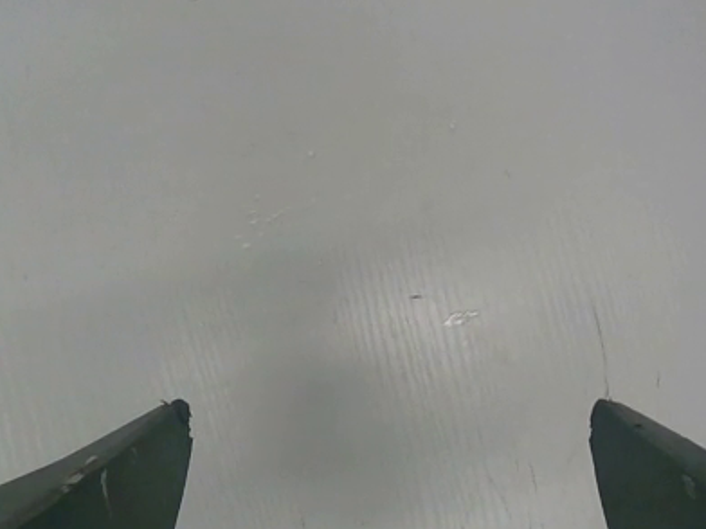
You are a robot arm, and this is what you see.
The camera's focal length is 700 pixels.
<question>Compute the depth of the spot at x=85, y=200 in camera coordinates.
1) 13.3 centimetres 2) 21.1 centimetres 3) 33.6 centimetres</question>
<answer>3</answer>
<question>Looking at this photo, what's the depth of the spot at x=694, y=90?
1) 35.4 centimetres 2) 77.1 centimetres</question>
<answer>1</answer>
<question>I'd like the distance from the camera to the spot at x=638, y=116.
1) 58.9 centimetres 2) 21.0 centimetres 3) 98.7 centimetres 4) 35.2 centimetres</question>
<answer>4</answer>
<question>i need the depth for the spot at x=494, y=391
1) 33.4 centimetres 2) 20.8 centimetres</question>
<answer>1</answer>
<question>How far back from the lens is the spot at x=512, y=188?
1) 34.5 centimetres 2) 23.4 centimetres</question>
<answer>1</answer>
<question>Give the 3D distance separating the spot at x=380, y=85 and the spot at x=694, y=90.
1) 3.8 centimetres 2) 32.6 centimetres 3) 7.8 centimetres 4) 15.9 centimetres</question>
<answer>4</answer>
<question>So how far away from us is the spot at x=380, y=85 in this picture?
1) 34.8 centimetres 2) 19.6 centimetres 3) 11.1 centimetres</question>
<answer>1</answer>
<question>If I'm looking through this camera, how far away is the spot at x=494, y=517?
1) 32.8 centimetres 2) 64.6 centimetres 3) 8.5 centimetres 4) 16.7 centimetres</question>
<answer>1</answer>
